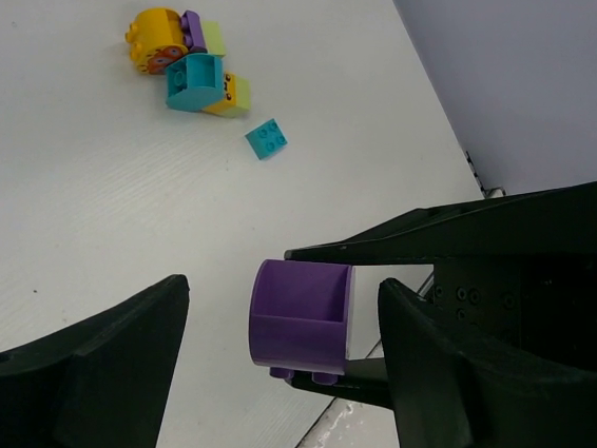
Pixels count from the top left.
- the point at x=62, y=180 camera distance (millimeters): 340
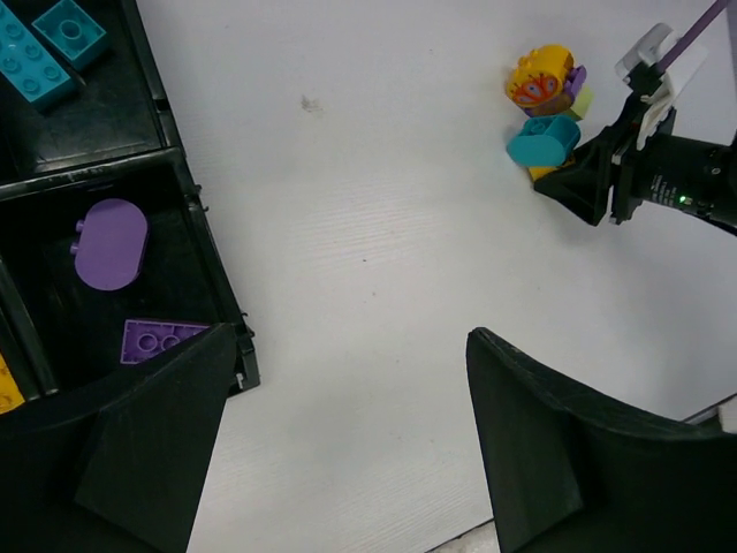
- the point at x=119, y=139 camera distance (millimeters): 337
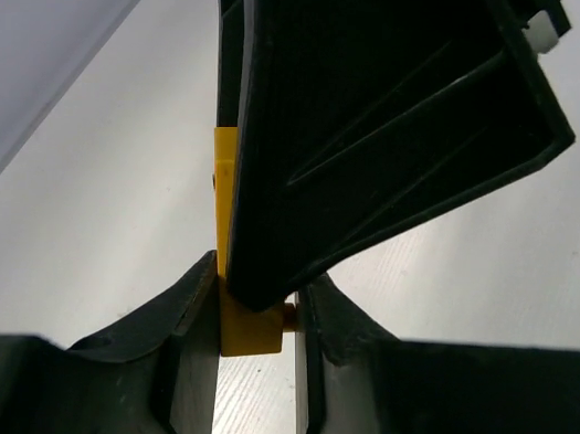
- the point at x=64, y=241 camera distance (millimeters): 465
